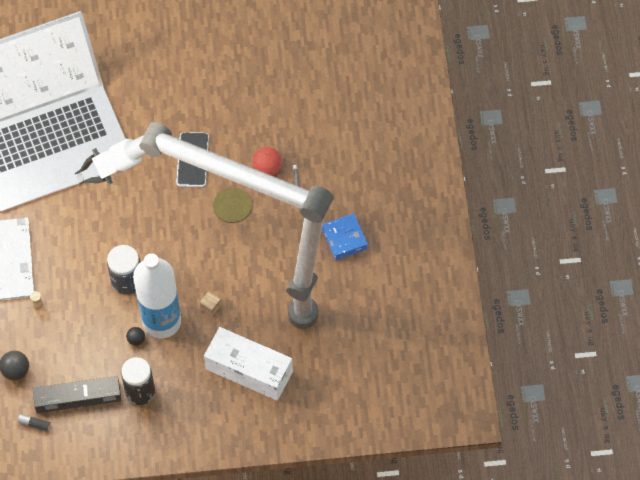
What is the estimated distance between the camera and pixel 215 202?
539.3 cm

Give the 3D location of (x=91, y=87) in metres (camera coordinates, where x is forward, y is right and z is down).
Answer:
(5.519, -0.540, -0.361)

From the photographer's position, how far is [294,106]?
5.509 m

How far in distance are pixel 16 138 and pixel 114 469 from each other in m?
0.863

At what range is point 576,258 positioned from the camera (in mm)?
6303

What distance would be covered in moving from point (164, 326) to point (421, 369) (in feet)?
1.904

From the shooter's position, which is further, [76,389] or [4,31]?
[4,31]

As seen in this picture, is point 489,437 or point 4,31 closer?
point 489,437

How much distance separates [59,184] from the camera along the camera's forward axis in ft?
17.748

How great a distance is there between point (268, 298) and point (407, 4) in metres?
0.848

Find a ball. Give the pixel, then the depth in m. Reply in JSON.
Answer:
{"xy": [14, 365], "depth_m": 5.150}

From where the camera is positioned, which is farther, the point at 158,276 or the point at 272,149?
the point at 272,149

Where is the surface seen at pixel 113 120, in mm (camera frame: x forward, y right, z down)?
(5484, -485, -281)

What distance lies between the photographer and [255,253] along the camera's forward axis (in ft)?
17.511

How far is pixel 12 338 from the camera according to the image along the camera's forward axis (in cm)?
524.9

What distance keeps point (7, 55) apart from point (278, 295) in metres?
0.844

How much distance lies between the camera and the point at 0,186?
540.9 centimetres

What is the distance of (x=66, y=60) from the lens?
5457mm
